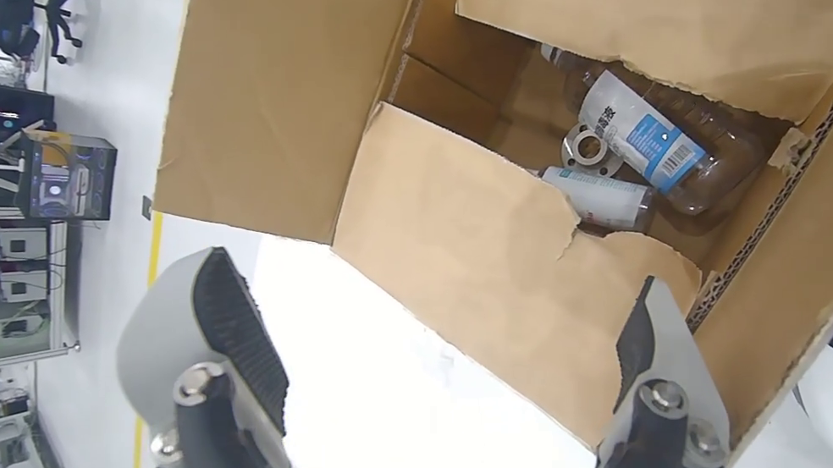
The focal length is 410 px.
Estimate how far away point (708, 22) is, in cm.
19.4
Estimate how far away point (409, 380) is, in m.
0.494
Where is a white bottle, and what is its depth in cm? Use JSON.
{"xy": [605, 202], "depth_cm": 32.6}
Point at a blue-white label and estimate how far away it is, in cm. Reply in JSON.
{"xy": [636, 131], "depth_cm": 28.8}
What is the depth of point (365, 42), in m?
0.273
